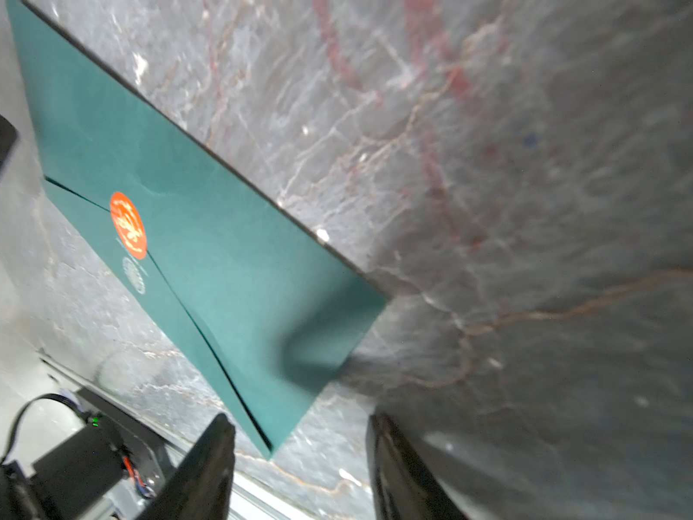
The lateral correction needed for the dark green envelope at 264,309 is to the left.
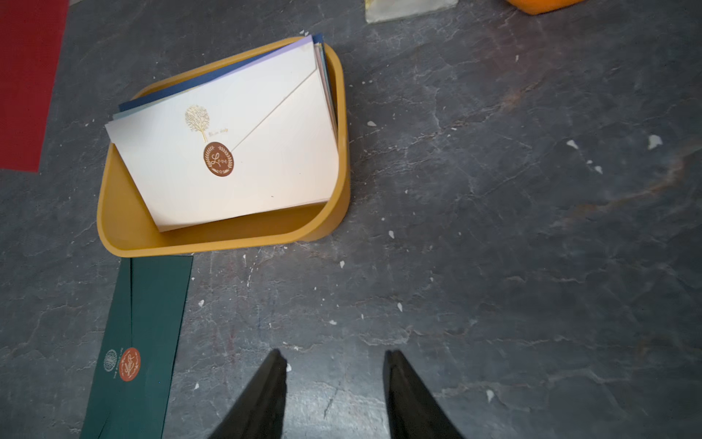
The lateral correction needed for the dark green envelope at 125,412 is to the left.
